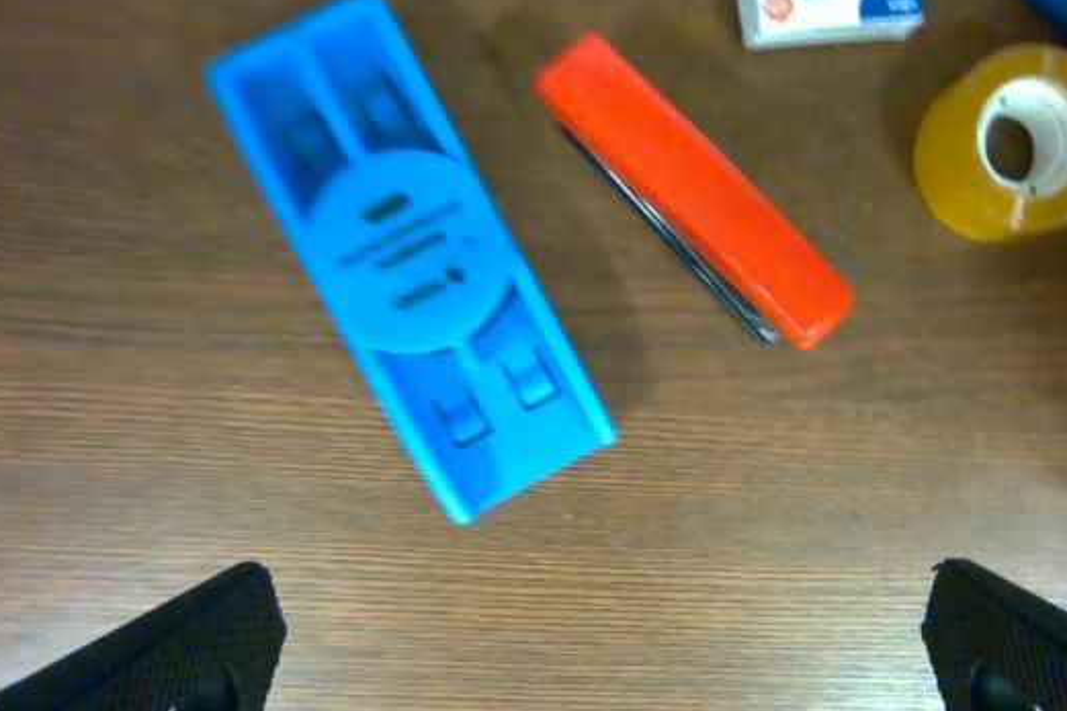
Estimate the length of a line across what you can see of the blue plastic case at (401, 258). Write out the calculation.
Actual size ≈ 5.0 cm
Edges: (325, 300), (494, 209)
Apparent size = √((494 - 325)² + (300 - 209)²) = 192 px
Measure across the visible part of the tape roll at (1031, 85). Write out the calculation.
Actual size ≈ 5.4 cm
Edges: (994, 53), (1039, 232)
Apparent size = √((1039 - 994)² + (232 - 53)²) = 185 px
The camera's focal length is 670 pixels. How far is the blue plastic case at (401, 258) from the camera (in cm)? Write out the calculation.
Depth = focal length × actual size / apparent size = 670 × 5.0 / 192 = 17.4 cm
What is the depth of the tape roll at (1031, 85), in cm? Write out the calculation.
Depth = focal length × actual size / apparent size = 670 × 5.4 / 185 = 19.6 cm
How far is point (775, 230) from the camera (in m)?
0.168
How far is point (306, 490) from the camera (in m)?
0.197
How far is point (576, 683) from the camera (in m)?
0.204
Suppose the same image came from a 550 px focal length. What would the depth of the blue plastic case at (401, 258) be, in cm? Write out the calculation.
Depth = focal length × actual size / apparent size = 550 × 5.0 / 192 = 14.3 cm
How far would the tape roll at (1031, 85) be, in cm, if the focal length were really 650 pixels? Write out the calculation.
Depth = focal length × actual size / apparent size = 650 × 5.4 / 185 = 19.0 cm
